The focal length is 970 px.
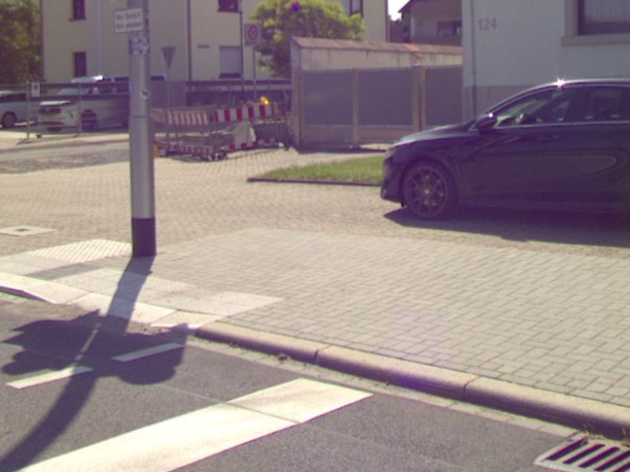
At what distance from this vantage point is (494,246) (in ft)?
28.7

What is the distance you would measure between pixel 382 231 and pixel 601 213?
7.04ft

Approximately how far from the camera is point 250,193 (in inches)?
536

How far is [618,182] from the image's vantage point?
29.4ft

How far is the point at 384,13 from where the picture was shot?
52.1m

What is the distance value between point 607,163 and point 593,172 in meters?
0.14

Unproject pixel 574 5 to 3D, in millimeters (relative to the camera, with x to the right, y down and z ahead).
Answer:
(4545, -3928, 16718)

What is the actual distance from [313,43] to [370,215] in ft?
39.9

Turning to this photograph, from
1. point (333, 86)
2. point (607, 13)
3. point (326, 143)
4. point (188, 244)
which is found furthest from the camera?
point (326, 143)

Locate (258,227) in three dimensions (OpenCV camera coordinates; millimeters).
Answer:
(-611, -95, 10510)

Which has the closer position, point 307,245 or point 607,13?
point 307,245

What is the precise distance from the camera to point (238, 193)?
44.6 ft

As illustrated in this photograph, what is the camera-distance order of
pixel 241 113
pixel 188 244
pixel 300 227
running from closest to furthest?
pixel 188 244 → pixel 300 227 → pixel 241 113

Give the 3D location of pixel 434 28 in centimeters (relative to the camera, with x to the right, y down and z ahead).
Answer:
(935, -1577, 7482)

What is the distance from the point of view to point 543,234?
9290mm

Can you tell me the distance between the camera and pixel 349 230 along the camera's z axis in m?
10.1

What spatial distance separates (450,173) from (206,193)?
15.4 ft

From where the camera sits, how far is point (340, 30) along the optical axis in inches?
1069

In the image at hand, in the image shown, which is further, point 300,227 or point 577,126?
point 300,227

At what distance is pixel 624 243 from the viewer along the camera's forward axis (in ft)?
28.3

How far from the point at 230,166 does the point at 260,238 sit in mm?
9377

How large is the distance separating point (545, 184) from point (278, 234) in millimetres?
2683

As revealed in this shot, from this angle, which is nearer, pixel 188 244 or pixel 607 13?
pixel 188 244
